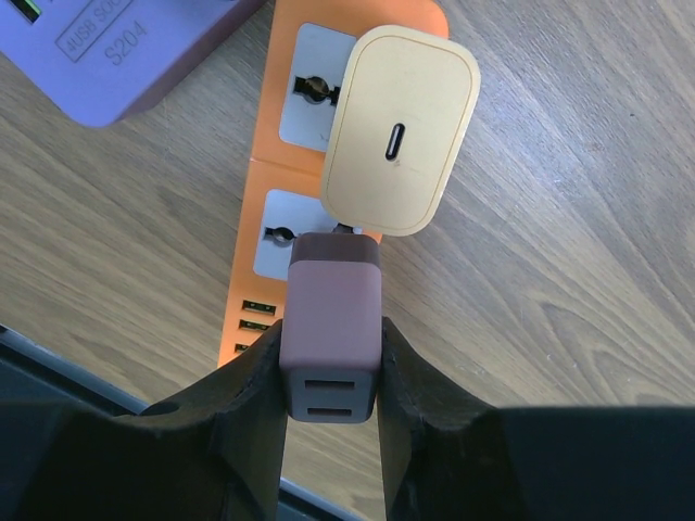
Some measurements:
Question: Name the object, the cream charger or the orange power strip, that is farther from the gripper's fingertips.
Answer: The cream charger

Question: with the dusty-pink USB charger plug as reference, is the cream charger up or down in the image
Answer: Up

